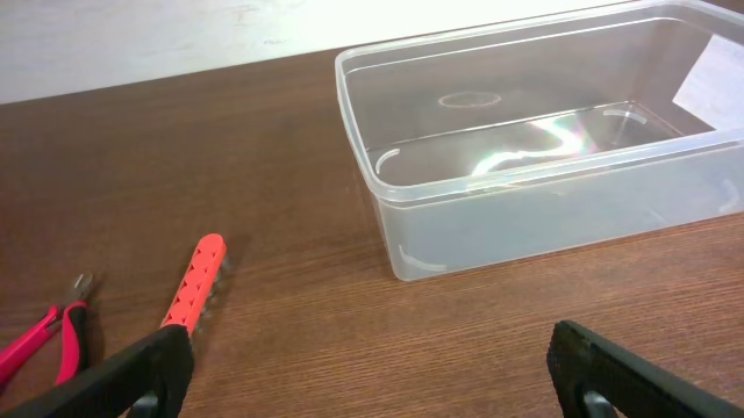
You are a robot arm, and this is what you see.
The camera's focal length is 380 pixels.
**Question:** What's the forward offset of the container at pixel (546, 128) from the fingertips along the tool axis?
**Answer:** ~30.7 cm

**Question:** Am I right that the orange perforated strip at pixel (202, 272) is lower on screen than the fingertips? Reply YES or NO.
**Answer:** NO

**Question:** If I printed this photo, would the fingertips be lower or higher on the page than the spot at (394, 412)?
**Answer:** higher

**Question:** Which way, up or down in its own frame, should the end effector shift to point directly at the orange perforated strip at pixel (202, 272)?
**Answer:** down

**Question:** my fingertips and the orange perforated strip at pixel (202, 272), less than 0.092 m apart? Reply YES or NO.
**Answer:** NO

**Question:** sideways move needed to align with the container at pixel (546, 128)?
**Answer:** right 17.5 cm

